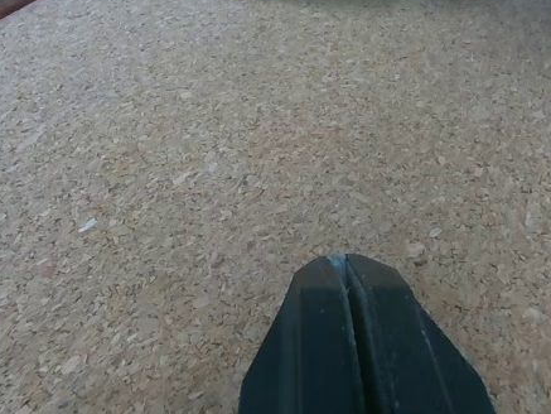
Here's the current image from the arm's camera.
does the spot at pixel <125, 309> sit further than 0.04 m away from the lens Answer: yes
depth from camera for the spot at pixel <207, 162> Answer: Roughly 0.132 m.
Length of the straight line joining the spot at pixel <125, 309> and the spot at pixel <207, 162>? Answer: About 0.045 m, straight-line.
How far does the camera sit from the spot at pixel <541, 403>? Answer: 0.084 m from the camera.
